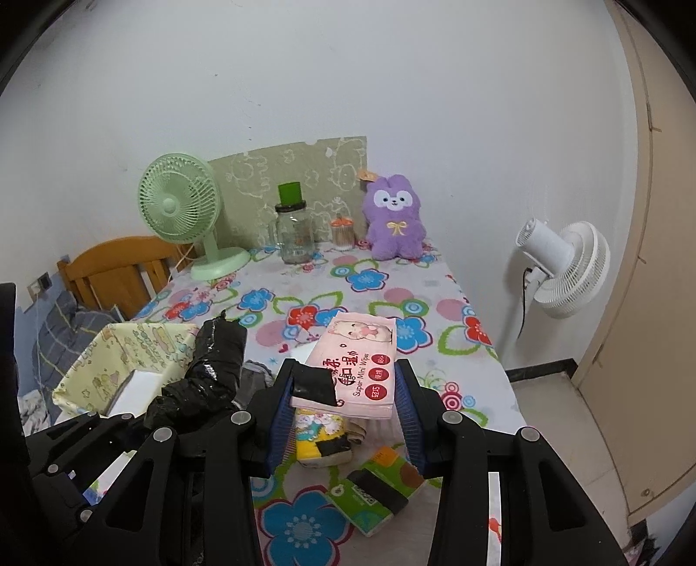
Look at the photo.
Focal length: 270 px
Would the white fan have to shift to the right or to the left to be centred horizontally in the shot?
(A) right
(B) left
B

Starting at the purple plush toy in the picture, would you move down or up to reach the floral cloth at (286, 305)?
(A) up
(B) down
B

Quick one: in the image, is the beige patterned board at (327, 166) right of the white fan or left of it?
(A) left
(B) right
A

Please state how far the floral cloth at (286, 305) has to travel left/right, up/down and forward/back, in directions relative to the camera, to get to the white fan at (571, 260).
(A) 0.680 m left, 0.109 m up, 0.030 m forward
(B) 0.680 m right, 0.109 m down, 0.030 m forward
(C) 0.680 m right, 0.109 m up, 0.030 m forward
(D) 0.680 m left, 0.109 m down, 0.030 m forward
C

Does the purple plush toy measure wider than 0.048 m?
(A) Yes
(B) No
A

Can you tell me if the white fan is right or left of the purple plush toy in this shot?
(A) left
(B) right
B

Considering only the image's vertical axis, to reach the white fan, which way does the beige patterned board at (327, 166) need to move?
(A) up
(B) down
B

